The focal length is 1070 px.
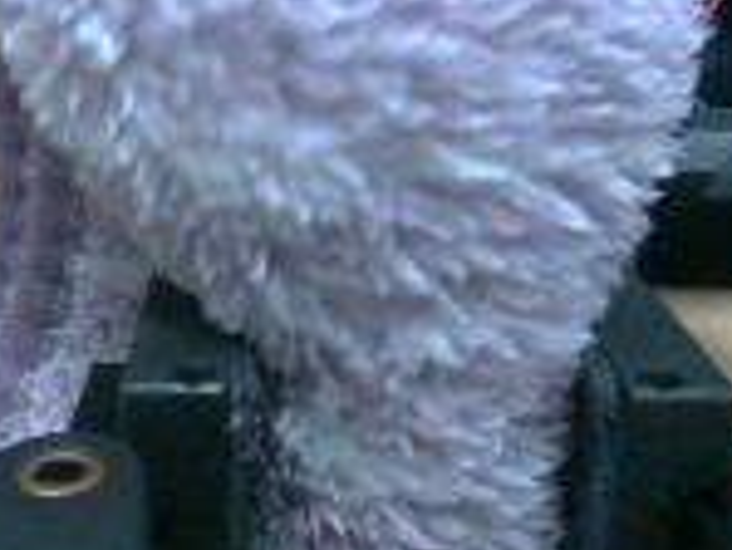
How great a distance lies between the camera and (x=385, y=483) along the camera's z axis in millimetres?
84

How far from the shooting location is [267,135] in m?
0.076

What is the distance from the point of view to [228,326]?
0.275 ft

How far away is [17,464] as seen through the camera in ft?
0.234

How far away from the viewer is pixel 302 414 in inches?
3.34

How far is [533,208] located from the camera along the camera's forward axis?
77 millimetres

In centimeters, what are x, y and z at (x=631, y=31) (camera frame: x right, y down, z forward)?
(1.8, -1.7, 7.5)

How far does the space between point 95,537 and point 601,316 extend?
43 mm

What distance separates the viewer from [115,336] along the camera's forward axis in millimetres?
121

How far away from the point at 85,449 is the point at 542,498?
0.117 ft

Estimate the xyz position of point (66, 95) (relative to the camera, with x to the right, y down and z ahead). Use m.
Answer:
(-0.023, -0.014, 0.081)

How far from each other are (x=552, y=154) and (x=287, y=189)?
19 mm

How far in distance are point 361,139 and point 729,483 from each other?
0.113 feet

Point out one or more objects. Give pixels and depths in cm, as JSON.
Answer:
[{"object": "fluffy lilac sock", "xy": [341, 208], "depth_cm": 7.7}]

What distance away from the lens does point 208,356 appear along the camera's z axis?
0.265 ft
